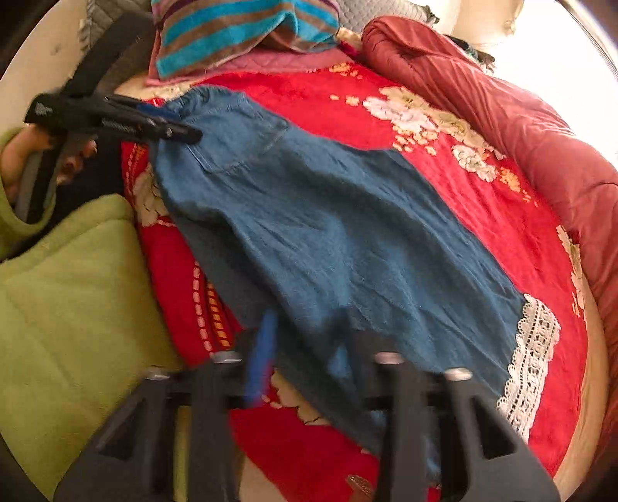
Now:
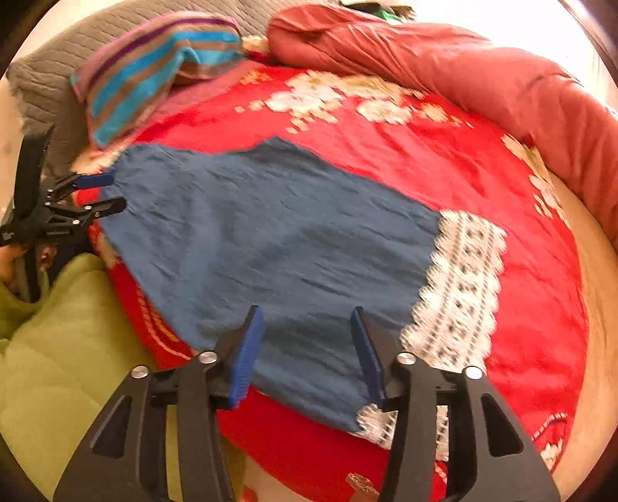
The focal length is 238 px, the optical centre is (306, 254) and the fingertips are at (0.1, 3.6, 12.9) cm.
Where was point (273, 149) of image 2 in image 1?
[392, 163]
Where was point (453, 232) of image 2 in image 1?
[531, 318]
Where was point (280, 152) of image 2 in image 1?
[398, 170]
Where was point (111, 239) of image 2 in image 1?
[164, 188]
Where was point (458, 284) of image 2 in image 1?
[528, 365]
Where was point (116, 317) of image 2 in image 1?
[141, 294]
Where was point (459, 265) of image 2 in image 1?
[530, 348]
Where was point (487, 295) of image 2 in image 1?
[541, 379]
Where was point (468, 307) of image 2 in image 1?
[533, 387]
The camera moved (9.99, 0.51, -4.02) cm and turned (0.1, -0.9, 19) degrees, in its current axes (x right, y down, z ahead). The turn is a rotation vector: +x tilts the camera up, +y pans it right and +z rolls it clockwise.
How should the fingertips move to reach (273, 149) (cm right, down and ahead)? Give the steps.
In image 1: (392, 163)
Lens distortion: too large to triangulate
Depth ~ 27.5 cm
Right of the camera ~ -4.2 cm
Down from the camera ~ -13.1 cm
Offset = (right, down, depth) - fingertips = (-4.2, -13.1, 27.5) - (0.1, 3.6, 12.9) = (-4.3, -16.7, 14.6) cm
Would closing now pinch that exact spot? no
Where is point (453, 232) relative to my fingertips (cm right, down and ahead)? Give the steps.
In image 1: (531, 318)
Lens distortion: too large to triangulate
Depth ~ 19.0 cm
Right of the camera ~ 13.6 cm
Down from the camera ~ -2.0 cm
Offset = (right, down, depth) - fingertips = (13.6, -2.0, 19.0) - (0.1, 3.6, 12.9) = (13.5, -5.6, 6.1) cm
Would closing now pinch that exact spot? no
